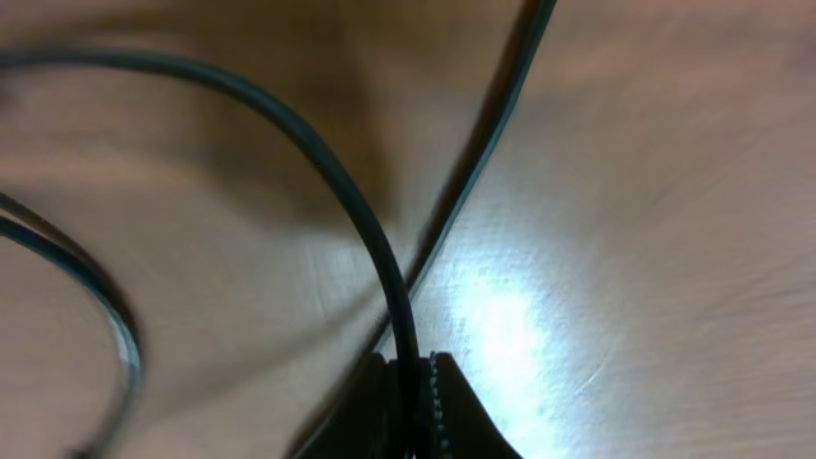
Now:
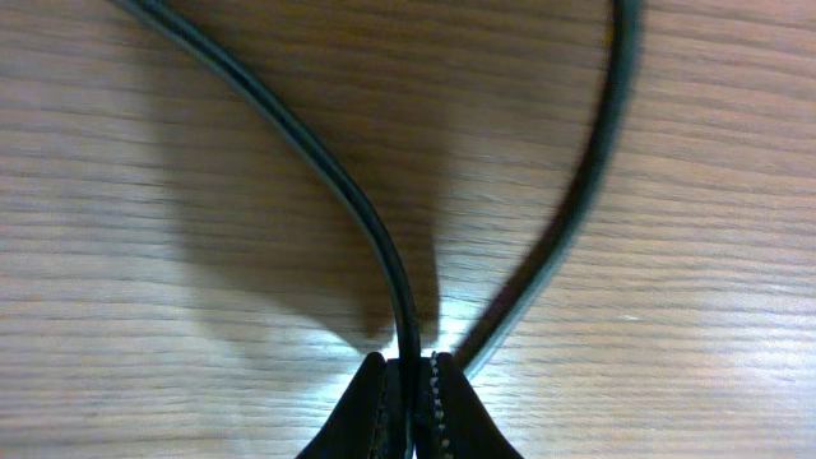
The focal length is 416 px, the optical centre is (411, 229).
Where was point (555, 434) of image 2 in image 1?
[658, 428]
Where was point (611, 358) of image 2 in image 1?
[687, 368]
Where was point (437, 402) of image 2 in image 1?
on the gripper
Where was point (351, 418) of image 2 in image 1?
on the gripper
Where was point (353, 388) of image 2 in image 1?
on the gripper
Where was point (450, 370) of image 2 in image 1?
on the gripper
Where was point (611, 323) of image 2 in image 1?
[679, 344]
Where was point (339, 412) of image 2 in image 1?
on the gripper
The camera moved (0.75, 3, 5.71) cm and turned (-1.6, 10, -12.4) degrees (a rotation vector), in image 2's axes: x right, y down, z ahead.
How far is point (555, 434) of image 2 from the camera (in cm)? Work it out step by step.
Same point in image 1: (658, 428)
Lens distortion: small
Corrected for the turn = (658, 428) rotated by (1.6, -10, 12.4) degrees = (525, 437)
Shift in x = 525 - 555 = -30 px
Pixels from centre = 525 - 411 = 114 px
Depth = (focal length * move right - pixels from centre * move ahead) / shift = (416 * 0.75 - 114 * 5.71) / (-30) = (312 - 650.94) / (-30) = -338.94 / (-30) = 11.3 cm
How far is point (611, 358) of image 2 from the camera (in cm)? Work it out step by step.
Same point in image 1: (687, 368)
Lens distortion: small
Corrected for the turn = (687, 368) rotated by (1.6, -10, 12.4) degrees = (560, 387)
Shift in x = 560 - 611 = -51 px
Pixels from centre = 560 - 411 = 149 px
Depth = (focal length * move right - pixels from centre * move ahead) / shift = (416 * 0.75 - 149 * 5.71) / (-51) = (312 - 850.79) / (-51) = -538.79 / (-51) = 10.6 cm
